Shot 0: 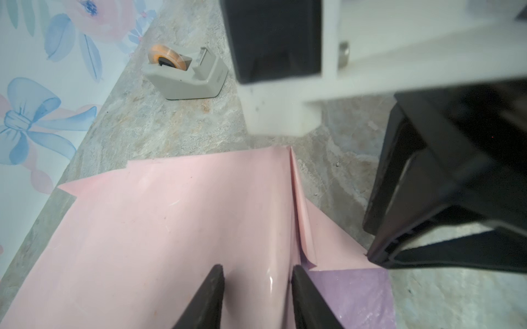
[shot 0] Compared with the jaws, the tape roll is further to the left in the image.
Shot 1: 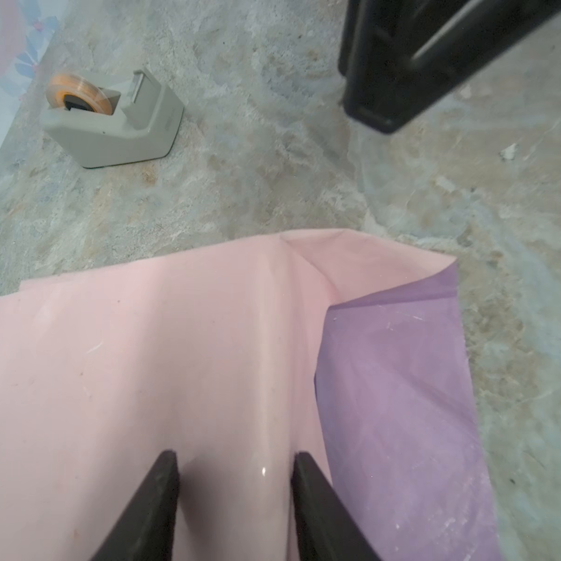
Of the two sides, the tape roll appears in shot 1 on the left.
